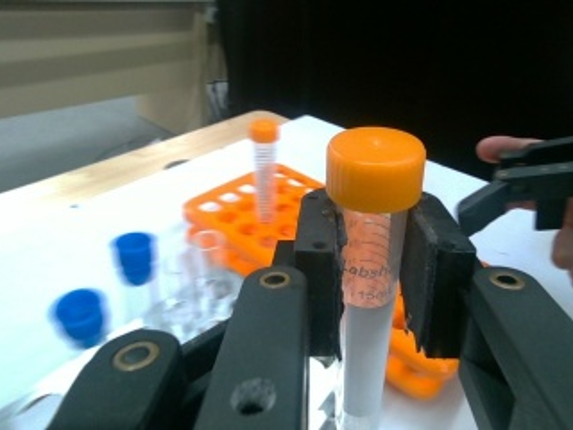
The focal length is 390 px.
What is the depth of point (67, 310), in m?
0.137
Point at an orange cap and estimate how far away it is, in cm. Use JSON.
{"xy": [375, 169], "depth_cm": 8.0}
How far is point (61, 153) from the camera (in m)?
1.770
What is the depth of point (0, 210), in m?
0.395
